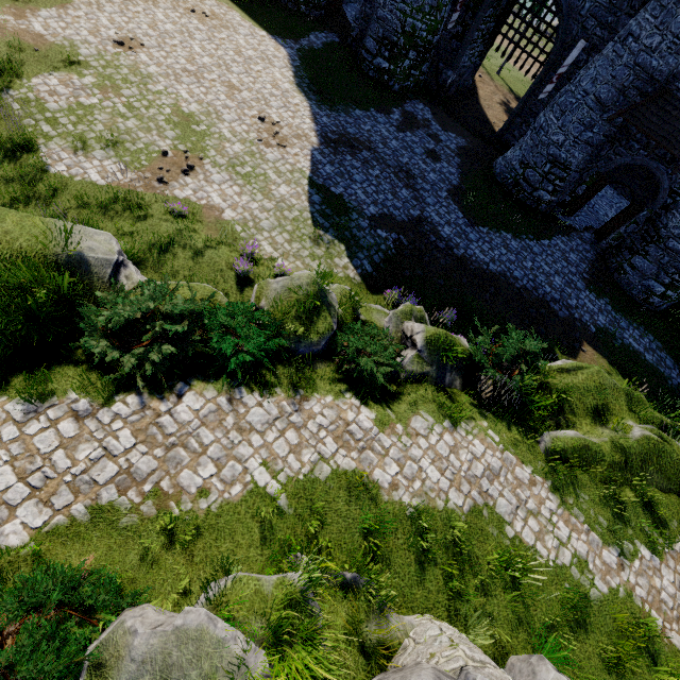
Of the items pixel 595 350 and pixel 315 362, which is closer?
pixel 315 362

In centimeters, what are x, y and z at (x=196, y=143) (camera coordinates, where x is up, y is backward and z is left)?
(784, -1360, 576)

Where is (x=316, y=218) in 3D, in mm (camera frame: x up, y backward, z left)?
(4872, -13617, 957)

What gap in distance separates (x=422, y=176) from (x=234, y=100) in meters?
9.71

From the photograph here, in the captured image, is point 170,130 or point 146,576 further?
point 170,130

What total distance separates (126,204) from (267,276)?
5.28m

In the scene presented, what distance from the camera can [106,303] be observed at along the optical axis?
6918 millimetres

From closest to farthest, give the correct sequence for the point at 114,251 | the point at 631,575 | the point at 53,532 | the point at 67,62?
1. the point at 53,532
2. the point at 114,251
3. the point at 631,575
4. the point at 67,62

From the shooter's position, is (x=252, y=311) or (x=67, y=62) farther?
(x=67, y=62)

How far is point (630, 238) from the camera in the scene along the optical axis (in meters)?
18.1

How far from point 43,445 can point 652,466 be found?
1467 cm

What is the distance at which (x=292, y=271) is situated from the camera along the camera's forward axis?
11852 mm

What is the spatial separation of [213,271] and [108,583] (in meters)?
8.07

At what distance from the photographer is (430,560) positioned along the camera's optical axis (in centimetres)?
705

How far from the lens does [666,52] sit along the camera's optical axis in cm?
1369

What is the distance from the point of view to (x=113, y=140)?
12.5m

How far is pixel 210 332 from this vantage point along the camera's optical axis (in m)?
7.54

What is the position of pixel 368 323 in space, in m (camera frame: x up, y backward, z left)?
(0.49, -10.02, -0.83)

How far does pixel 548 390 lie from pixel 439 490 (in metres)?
5.41

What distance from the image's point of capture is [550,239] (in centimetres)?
1858

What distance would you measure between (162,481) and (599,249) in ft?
76.9

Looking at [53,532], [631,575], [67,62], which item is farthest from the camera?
[67,62]

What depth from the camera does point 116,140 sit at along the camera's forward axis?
12508mm
